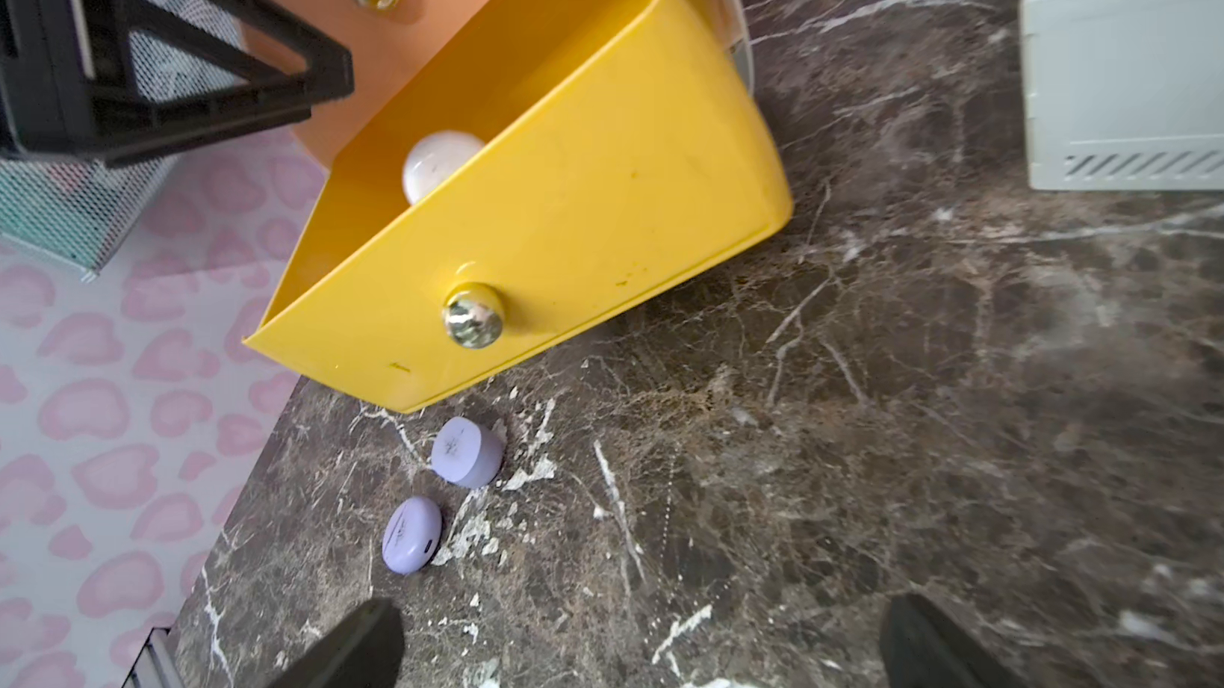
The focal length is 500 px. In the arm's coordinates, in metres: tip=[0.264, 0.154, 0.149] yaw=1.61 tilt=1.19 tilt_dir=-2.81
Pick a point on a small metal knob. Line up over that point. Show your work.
Small metal knob: pixel (473, 314)
Where the gripper would land: (853, 682)
Gap right in the image ≈ -0.068 m
Gap up in the image ≈ 0.098 m
Image right, in the arm's axes = (cos(yaw), sin(yaw)) = (cos(1.61), sin(1.61)) = (-0.039, 0.999)
Image up, in the arm's axes = (-sin(yaw), cos(yaw)) = (-0.999, -0.039)
Move = gap right × image right + gap up × image up = -0.068 × (-0.039, 0.999) + 0.098 × (-0.999, -0.039) = (-0.095, -0.072) m
Target = tip + move = (0.264, 0.154) + (-0.095, -0.072) = (0.169, 0.082) m
Distance to move = √((-0.095)² + (-0.072)²) = 0.119 m
Lined up to begin with (within 0.02 m)? 0.119 ≥ 0.02, so no
